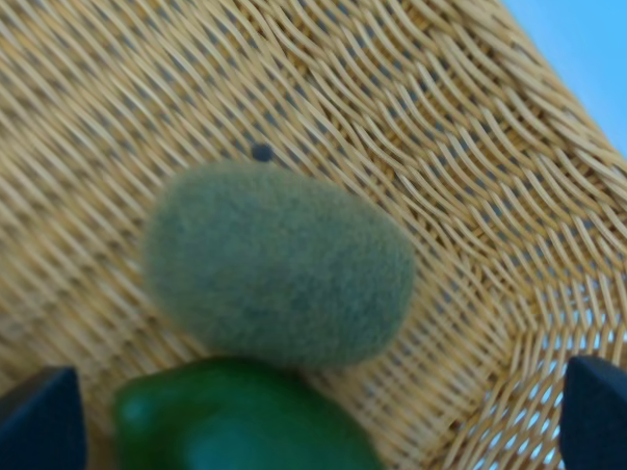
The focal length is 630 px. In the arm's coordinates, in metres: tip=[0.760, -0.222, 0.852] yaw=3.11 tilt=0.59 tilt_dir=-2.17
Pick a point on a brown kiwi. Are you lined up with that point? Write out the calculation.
Brown kiwi: pixel (283, 263)
Where the gripper would land: (252, 367)
Error right in the picture: about 0.005 m
Error up in the picture: about 0.026 m
Picture right, in the arm's axes = (cos(yaw), sin(yaw)) = (cos(3.11), sin(3.11)) = (-1.000, 0.032)
Picture up, in the arm's axes = (-sin(yaw), cos(yaw)) = (-0.032, -1.000)
Move = error right * picture right + error up * picture up = 0.005 * (-1.000, 0.032) + 0.026 * (-0.032, -1.000) = (-0.006, -0.026) m
Goal = tip + move = (0.760, -0.222) + (-0.006, -0.026) = (0.754, -0.248) m
Distance to move = sqrt((-0.006)^2 + (-0.026)^2) = 0.027 m
Lined up (within 0.02 m)? 0.027 >= 0.02, so no
